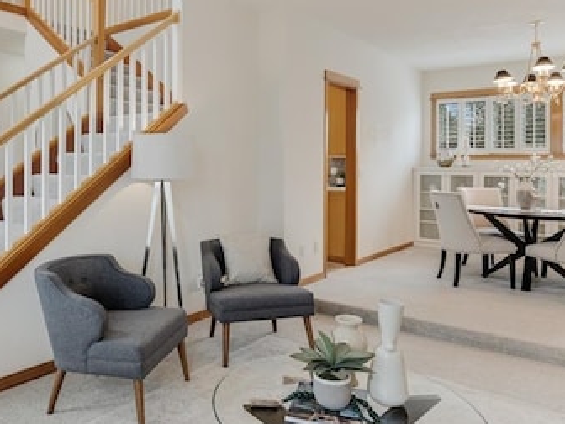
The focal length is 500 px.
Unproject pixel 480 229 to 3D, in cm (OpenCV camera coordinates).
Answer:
(221, 16, 630)

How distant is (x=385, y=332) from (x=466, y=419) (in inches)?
16.9

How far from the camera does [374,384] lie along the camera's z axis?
2074 millimetres

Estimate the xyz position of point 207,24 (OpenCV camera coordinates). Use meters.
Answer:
(-0.65, -1.63, 4.14)

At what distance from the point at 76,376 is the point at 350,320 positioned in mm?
1859

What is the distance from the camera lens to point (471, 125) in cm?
780

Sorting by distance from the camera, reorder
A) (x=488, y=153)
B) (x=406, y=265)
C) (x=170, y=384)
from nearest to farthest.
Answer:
(x=170, y=384), (x=406, y=265), (x=488, y=153)

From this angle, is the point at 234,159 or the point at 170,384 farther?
the point at 234,159

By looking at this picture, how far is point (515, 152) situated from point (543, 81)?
2544 mm

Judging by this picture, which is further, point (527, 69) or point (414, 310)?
point (527, 69)

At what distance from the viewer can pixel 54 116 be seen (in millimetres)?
4571

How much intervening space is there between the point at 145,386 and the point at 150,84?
3.01 meters

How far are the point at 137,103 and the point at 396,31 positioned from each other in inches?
118

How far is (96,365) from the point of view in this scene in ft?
8.35

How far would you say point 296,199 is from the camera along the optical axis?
496cm

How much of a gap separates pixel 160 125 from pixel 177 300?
4.61 ft

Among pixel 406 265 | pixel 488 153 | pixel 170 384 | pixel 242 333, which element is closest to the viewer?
pixel 170 384

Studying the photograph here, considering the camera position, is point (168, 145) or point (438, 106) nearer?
point (168, 145)

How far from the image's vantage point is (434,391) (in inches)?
89.6

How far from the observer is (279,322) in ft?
14.5

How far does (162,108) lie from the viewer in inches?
159

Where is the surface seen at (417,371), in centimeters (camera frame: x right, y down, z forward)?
(84, 101, 359)

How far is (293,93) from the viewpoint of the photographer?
15.9 feet
